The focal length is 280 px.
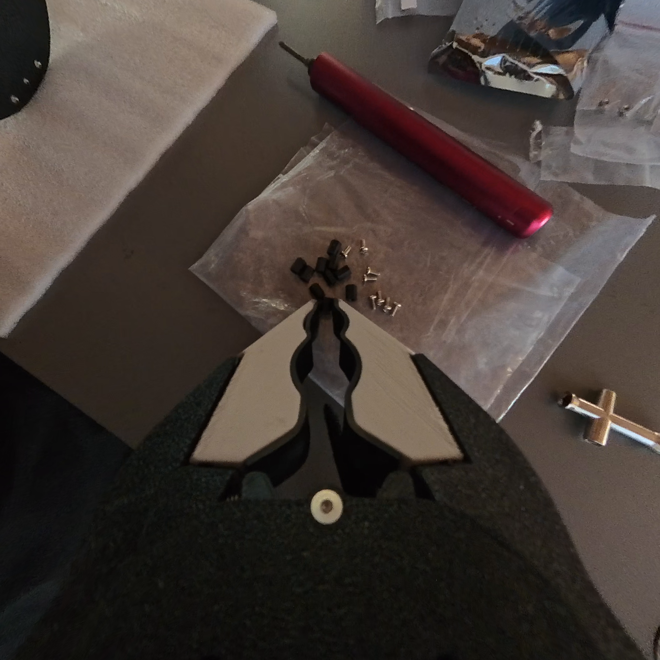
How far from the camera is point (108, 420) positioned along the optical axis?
15.4 cm

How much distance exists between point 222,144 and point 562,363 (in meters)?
0.238

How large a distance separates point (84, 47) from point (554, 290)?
0.361 metres

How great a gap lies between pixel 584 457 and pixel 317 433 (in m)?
0.128

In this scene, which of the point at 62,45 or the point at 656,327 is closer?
the point at 656,327

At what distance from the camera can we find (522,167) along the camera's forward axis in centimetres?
16.0

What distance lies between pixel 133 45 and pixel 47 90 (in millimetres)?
70

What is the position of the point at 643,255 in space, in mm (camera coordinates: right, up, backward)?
(166, 39, -146)

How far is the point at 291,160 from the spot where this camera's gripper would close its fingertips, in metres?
0.098

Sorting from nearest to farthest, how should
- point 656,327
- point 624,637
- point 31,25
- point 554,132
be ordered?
point 624,637, point 656,327, point 554,132, point 31,25

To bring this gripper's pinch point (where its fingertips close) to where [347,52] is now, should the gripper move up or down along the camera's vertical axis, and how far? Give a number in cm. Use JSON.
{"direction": "up", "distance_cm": 17.3}

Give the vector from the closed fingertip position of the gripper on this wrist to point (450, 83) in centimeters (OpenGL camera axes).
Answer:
(7.8, 14.3, -2.5)

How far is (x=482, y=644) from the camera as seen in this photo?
0.037 meters

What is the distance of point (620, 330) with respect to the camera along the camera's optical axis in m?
0.140

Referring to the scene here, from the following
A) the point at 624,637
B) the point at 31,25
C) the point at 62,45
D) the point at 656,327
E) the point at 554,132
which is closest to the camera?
the point at 624,637

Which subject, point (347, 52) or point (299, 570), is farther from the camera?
point (347, 52)

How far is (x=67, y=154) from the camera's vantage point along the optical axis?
189 mm

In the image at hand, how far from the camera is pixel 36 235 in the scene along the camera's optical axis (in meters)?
0.178

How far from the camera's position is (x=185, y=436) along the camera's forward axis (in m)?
0.068

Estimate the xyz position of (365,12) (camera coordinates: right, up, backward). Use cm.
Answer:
(2.5, 22.2, -19.3)

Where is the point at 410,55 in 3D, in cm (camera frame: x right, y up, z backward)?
(5.3, 18.2, -18.3)

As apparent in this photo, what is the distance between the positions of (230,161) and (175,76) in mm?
84

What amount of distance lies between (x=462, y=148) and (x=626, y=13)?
0.143 m

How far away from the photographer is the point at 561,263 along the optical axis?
0.489 ft

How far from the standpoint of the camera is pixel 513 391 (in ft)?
0.454

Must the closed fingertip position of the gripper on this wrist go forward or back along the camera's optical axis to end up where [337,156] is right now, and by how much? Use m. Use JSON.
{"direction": "forward", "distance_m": 0.021}
